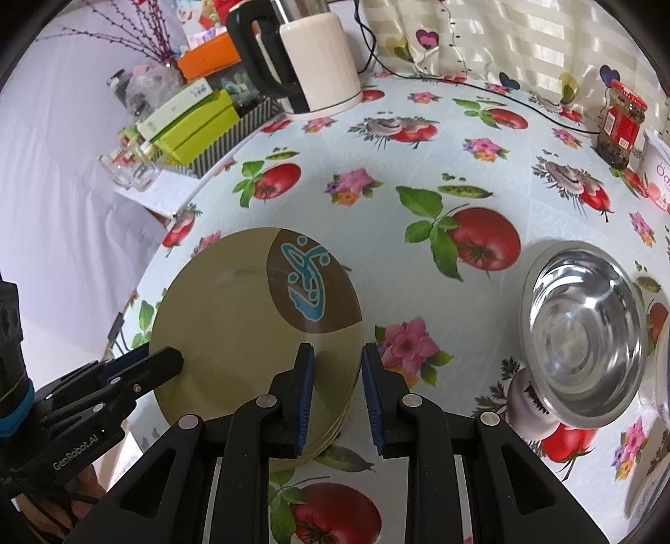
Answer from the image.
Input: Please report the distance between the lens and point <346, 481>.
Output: Depth: 13.8 cm.
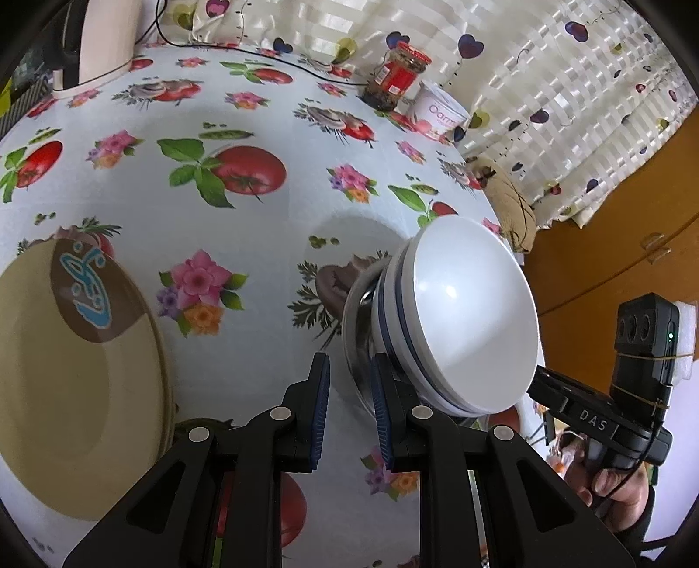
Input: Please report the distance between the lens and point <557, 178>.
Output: Depth: 64.1 cm.
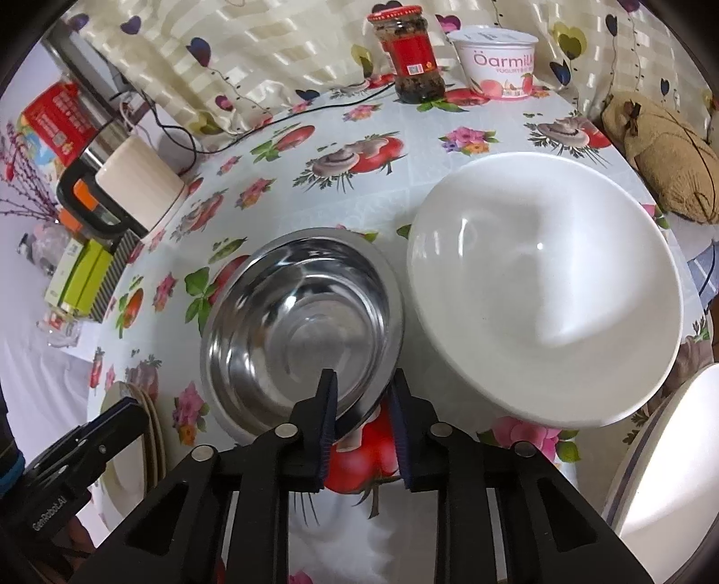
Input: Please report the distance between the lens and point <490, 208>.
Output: Depth: 10.3 cm.
